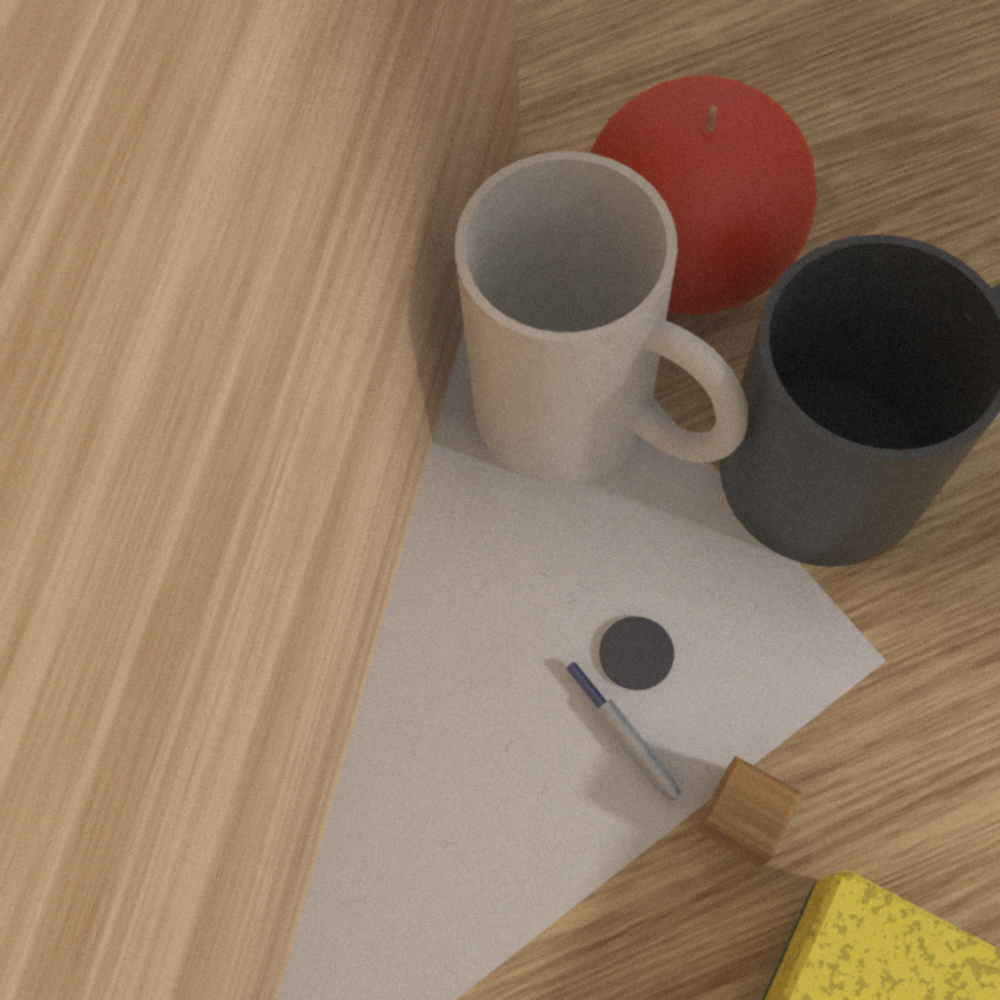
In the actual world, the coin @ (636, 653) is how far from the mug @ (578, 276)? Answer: I'd say 13.2 centimetres.
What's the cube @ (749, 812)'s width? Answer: 2.4 centimetres or so.
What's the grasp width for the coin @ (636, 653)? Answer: It measures about 2.5 centimetres.
